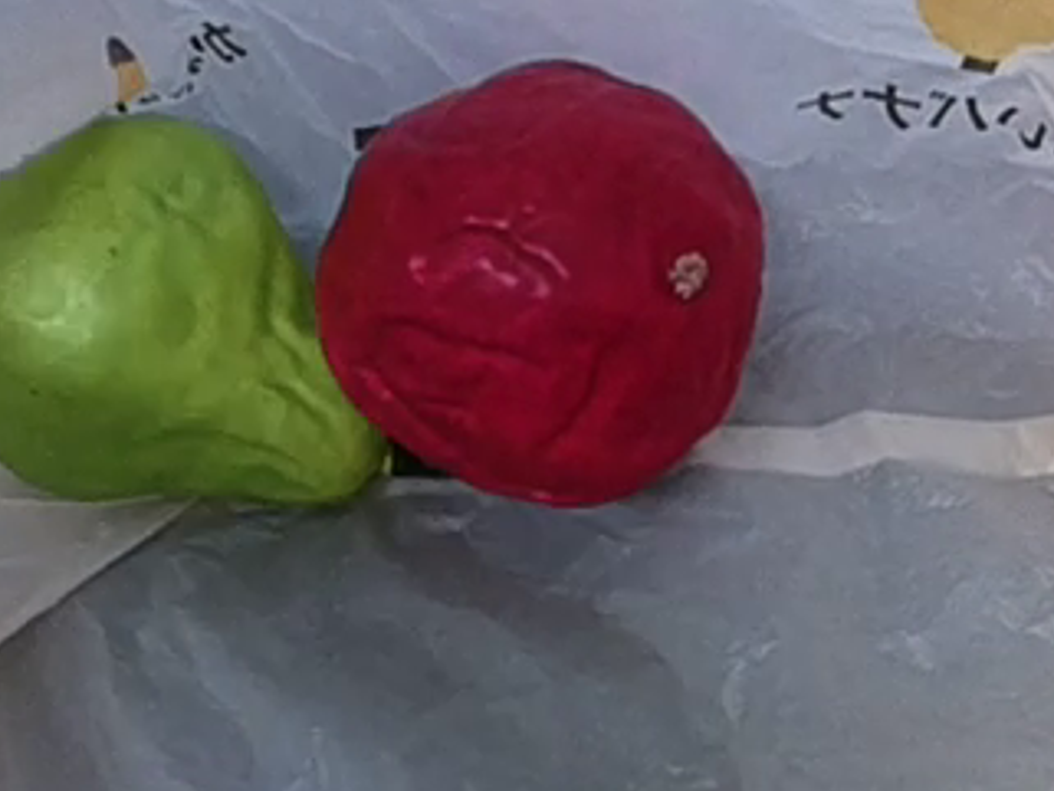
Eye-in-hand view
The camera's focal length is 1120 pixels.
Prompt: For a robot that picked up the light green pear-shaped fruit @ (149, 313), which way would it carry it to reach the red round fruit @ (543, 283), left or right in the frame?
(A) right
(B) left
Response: (A) right

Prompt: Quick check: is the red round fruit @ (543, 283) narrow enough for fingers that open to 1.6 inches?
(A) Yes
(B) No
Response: (B) No

